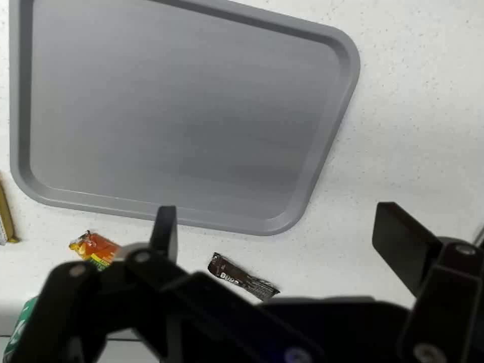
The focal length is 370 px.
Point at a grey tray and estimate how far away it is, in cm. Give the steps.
Pixel: (179, 96)
Opposite edges: (10, 85), (336, 131)
Apparent span = sqrt((336 - 10)^2 + (131 - 85)^2) = 329 px
Real span ≈ 41.5 cm
Distance from the camera = focal length * real span / apparent span = 370 * 41.5 / 329 = 46.7 cm
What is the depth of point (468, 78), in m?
0.494
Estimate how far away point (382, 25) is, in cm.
45.4
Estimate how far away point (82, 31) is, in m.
0.427
